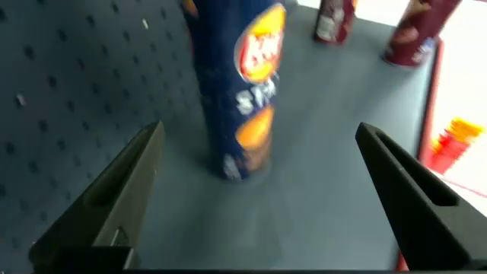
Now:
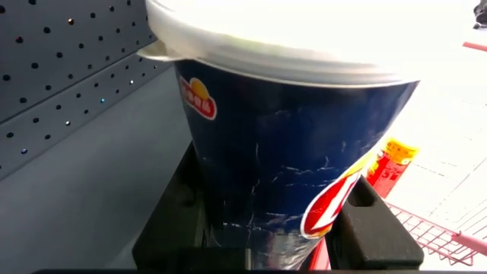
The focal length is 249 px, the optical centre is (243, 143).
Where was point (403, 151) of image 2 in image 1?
[469, 130]
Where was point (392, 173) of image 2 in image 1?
[455, 152]
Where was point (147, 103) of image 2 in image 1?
hidden
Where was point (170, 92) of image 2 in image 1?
hidden
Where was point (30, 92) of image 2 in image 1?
[154, 93]
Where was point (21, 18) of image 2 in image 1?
[152, 31]
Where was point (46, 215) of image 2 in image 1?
[179, 194]
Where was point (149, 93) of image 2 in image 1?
hidden
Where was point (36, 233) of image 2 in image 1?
[177, 208]
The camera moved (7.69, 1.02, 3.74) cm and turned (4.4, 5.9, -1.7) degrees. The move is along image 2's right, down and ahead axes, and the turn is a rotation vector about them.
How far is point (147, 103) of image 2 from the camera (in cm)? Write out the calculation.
In image 1: hidden, so can't triangulate
Depth ≈ 34.3 cm
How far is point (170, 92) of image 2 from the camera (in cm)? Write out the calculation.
In image 1: hidden, so can't triangulate
Depth ≈ 36.6 cm
